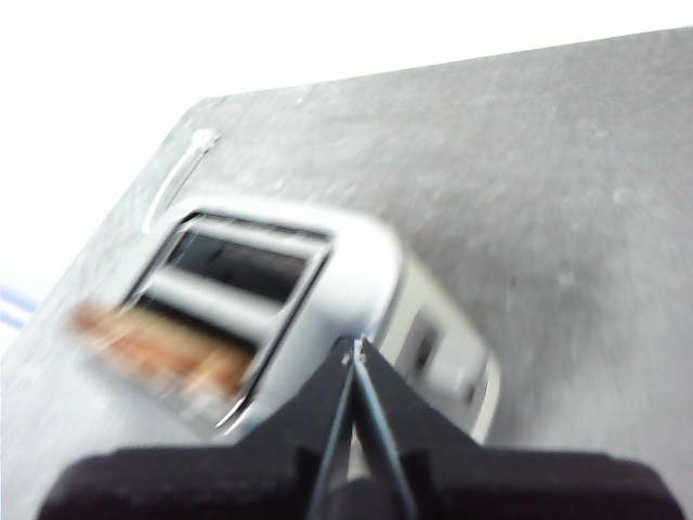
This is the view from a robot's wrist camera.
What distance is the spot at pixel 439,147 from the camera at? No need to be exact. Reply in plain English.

21 inches or so.

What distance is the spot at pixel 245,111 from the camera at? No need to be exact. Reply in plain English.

33 inches or so.

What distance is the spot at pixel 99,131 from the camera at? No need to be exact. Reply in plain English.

43 inches or so.

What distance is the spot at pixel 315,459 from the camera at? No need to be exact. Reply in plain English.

3 inches or so.

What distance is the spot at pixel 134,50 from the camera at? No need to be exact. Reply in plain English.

36 inches or so.

